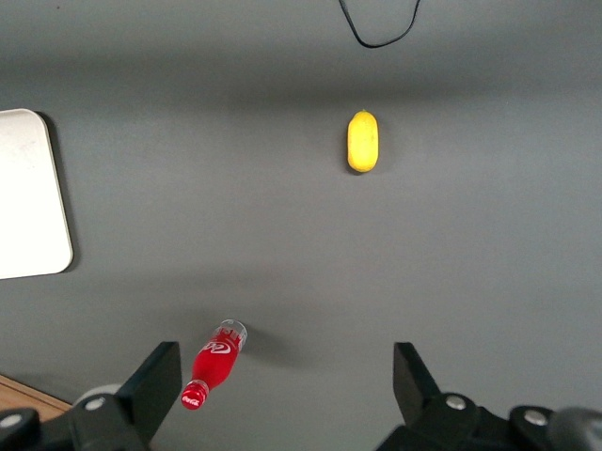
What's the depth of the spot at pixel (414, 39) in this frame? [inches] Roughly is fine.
The camera is 21 inches from the spot at pixel (414, 39).

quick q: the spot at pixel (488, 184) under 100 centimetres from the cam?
yes

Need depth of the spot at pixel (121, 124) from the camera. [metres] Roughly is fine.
Maybe 0.57 metres.

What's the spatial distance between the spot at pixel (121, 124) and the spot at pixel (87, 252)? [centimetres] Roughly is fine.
Around 21 centimetres.

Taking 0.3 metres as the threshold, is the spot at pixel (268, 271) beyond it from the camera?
yes

